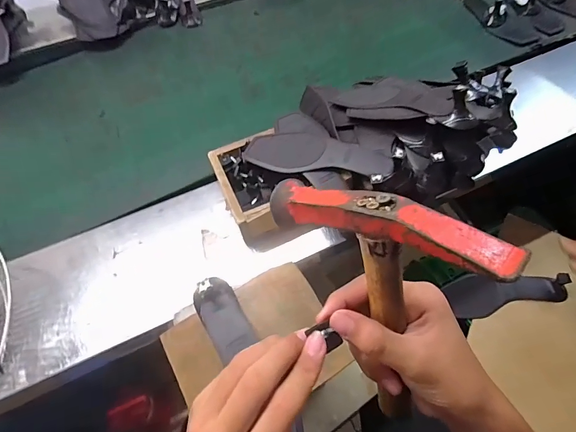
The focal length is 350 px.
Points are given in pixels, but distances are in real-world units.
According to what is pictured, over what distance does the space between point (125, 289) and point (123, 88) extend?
493mm

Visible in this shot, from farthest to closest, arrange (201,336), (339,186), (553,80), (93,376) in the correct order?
(93,376) > (553,80) > (339,186) > (201,336)

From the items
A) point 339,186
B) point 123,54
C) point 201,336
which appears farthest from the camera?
point 123,54

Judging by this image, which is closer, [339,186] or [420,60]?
[339,186]

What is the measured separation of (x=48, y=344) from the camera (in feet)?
1.54

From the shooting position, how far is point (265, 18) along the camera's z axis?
0.90 meters

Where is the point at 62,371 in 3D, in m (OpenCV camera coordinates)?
(-0.285, 0.197, 0.458)

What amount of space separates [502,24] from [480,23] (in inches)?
1.89

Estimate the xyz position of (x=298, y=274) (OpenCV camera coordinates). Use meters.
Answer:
(0.015, 0.077, 0.467)

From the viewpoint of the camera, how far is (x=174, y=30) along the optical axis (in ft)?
2.88

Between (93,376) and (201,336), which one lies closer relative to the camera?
(201,336)

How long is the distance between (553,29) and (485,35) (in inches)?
6.78

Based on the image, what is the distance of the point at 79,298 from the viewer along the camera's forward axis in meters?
0.50

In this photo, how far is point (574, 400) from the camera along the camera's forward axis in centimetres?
76.5

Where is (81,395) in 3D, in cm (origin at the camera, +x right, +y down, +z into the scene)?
(-53.5, 46.4, 93.8)

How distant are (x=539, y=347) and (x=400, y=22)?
83.7 centimetres

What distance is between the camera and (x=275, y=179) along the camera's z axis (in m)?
0.54

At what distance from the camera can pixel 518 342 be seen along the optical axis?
82.8 centimetres

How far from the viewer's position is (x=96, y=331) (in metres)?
0.48

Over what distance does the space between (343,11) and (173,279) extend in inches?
31.93

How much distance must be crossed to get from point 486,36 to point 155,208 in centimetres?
81.5

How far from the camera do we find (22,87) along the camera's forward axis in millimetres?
828

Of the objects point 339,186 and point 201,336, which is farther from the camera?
point 339,186
